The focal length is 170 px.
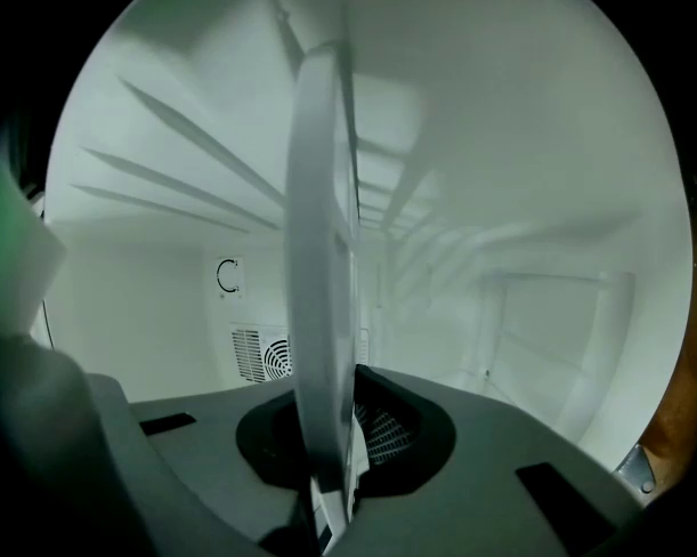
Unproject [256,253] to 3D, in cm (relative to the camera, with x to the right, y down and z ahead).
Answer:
(-11.5, -3.1, 19.9)

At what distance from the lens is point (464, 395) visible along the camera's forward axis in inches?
2.37

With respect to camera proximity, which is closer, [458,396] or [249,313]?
[458,396]

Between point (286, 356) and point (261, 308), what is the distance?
69mm

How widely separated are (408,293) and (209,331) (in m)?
0.290

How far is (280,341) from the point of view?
20.4cm

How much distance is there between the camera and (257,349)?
0.211 meters

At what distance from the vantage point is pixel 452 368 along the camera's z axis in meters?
0.196

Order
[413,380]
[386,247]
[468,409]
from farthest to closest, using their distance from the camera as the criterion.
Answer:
1. [386,247]
2. [413,380]
3. [468,409]

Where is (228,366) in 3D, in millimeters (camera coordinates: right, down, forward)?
(-188, 139, 221)

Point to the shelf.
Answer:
(317,296)

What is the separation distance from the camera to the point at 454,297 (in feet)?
0.624

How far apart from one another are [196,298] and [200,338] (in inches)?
2.40

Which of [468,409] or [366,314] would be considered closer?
[468,409]

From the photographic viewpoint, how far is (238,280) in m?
0.204

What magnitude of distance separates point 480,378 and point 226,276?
0.368 metres

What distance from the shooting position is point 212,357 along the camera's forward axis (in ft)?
0.710

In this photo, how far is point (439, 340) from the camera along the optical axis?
0.631 feet
